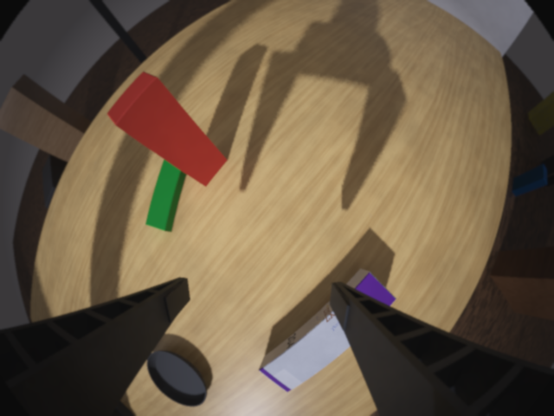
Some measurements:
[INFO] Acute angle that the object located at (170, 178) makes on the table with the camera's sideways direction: 78°
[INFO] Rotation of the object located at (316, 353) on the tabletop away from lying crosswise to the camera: 45°
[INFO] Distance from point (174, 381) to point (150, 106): 10.9 inches
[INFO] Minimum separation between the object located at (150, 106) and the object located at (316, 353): 6.3 inches
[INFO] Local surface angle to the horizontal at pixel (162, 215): 1°
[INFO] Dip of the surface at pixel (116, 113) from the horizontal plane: 1°
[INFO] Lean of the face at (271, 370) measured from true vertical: 90°
